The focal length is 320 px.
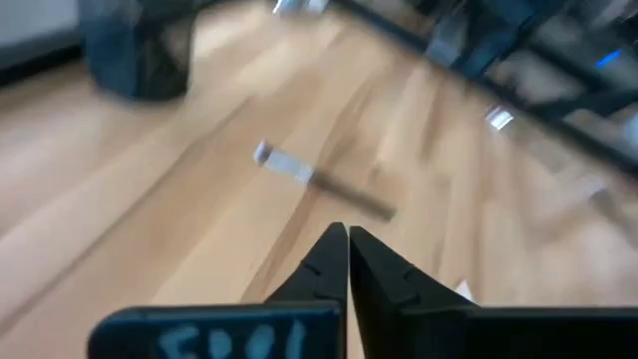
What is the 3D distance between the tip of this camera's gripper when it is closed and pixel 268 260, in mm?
130

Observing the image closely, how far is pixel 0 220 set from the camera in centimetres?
18.1

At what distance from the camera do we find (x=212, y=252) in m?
0.21

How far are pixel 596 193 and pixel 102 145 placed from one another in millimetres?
620

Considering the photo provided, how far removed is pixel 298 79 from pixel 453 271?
0.26 m

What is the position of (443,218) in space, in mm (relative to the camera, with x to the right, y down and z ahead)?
(120, 36, 318)

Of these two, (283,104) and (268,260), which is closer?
(268,260)

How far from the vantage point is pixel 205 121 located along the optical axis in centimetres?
28.6

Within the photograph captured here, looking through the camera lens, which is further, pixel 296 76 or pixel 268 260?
pixel 296 76

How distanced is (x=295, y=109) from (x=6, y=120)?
22.8 cm

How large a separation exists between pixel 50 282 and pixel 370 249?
18.5 centimetres

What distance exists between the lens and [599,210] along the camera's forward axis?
0.45 metres

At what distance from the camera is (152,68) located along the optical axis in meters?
0.26

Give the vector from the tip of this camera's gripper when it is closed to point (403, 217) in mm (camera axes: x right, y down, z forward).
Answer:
(65, 14, 190)

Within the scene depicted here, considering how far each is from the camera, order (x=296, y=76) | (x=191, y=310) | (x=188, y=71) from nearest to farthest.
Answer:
(x=191, y=310) < (x=188, y=71) < (x=296, y=76)

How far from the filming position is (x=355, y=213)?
0.28 metres

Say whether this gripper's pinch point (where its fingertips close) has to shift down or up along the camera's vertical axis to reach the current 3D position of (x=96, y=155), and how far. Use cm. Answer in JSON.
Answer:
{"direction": "up", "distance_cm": 3.8}

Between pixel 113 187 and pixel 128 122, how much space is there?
6.6cm

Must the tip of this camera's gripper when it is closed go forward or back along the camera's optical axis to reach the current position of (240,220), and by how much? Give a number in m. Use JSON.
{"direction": "forward", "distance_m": 0.127}

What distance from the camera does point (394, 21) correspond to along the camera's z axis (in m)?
0.56

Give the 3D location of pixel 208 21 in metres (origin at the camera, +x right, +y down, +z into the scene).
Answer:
(-0.137, -0.195, 0.388)

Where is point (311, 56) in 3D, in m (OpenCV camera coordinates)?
(-0.014, -0.166, 0.424)

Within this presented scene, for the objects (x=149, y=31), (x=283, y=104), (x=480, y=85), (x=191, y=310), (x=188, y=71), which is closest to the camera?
(x=191, y=310)

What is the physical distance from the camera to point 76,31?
10.70 inches

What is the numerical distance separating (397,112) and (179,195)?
0.944 ft

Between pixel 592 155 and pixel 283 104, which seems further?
pixel 592 155

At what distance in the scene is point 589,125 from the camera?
1.921 ft
